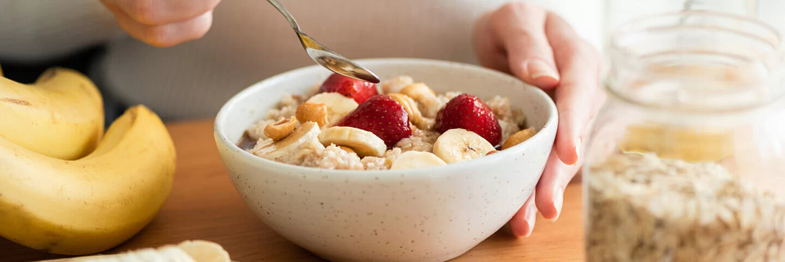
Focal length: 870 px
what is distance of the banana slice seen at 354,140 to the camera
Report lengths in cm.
Roughly 38.1 centimeters from the viewpoint.

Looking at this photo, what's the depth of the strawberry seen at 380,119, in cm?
About 40.2 centimeters.

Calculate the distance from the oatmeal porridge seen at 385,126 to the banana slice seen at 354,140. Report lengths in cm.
That's roughly 2.6 centimeters.

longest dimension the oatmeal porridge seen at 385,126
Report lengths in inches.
Looks like 5.3 inches.

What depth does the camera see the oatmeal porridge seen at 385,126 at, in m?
The camera is 0.402 meters from the oatmeal porridge seen at 385,126.

